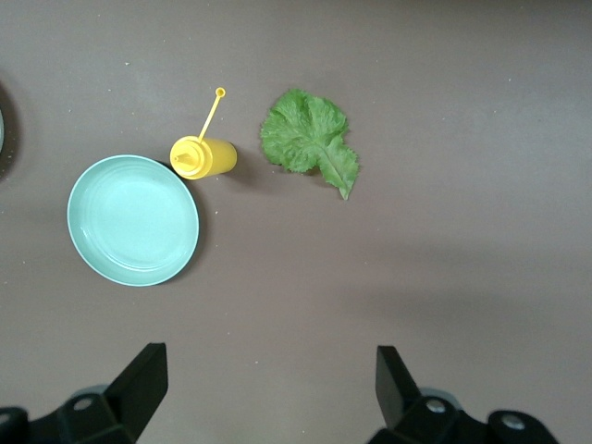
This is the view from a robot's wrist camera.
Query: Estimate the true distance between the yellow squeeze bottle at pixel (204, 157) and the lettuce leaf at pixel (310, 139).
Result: 18.1 cm
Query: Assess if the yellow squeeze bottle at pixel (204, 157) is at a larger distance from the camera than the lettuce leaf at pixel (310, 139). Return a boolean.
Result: False
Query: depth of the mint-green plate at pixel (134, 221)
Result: 54.7 cm
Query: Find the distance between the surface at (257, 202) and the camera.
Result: 54.3 cm
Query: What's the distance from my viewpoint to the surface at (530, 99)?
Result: 50.1 cm
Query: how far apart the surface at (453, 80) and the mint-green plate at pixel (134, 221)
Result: 51.3 cm
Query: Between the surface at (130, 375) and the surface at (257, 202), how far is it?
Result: 42.9 cm
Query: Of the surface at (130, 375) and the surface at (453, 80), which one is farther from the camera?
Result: The surface at (453, 80)
